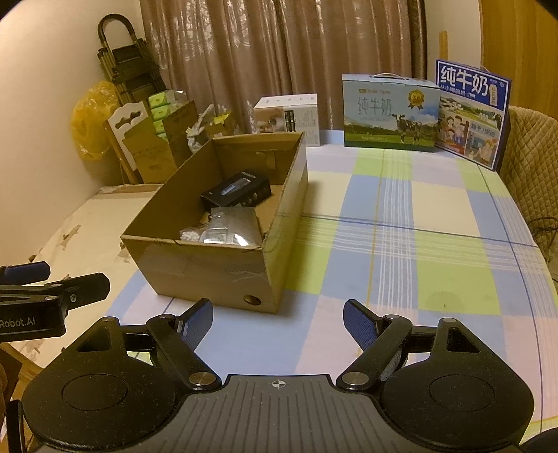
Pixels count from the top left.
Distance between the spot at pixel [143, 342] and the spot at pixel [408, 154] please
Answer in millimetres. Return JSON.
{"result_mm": 748}
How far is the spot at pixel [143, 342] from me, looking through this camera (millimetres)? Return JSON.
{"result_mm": 81}
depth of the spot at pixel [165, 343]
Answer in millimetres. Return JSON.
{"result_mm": 73}
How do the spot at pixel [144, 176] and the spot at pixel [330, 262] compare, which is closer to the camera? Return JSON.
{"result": "spot at pixel [330, 262]"}
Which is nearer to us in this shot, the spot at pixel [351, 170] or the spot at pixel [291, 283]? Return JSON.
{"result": "spot at pixel [291, 283]"}
